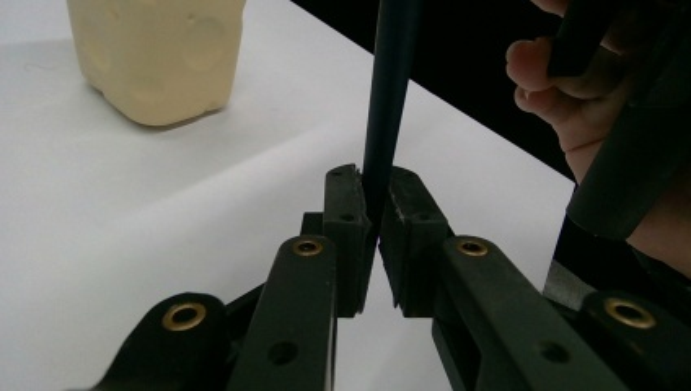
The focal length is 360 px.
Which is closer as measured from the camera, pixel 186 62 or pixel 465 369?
pixel 465 369

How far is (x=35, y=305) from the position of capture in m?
0.15

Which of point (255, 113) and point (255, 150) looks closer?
point (255, 150)

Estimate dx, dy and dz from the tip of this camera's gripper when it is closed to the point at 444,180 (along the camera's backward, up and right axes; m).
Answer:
(-0.210, 0.022, 0.080)

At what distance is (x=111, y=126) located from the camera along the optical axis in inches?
9.06

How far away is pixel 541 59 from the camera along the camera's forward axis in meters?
0.14

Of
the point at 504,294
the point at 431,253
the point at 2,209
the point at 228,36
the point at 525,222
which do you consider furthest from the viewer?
the point at 525,222

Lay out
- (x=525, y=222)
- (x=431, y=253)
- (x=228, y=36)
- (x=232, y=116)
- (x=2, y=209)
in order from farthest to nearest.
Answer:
(x=525, y=222), (x=232, y=116), (x=228, y=36), (x=2, y=209), (x=431, y=253)

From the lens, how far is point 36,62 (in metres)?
0.25

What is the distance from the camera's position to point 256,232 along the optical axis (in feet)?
0.70

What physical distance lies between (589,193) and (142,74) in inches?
9.53

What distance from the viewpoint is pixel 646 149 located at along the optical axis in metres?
0.13

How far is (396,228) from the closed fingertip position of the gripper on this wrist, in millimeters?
26

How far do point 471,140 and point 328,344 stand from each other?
0.38 metres

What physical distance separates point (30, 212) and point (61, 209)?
0.47 inches

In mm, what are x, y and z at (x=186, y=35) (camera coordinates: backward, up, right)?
(-204, 94, -93)

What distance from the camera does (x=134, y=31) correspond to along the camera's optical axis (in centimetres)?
18.8

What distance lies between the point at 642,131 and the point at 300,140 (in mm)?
219

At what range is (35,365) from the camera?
0.444ft

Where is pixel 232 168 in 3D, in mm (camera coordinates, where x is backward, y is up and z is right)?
(-242, 19, -78)

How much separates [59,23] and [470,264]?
1.211 feet

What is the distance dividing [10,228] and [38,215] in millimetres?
11

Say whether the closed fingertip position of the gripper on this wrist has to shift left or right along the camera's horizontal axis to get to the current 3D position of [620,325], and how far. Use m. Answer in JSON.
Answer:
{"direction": "right", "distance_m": 0.036}

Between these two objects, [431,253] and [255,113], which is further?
[255,113]

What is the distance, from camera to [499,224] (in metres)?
0.31

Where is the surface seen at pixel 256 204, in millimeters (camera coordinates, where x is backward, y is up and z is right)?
(-229, -6, -57)

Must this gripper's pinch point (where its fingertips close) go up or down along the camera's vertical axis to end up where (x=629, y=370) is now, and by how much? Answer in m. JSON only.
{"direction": "down", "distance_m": 0.019}
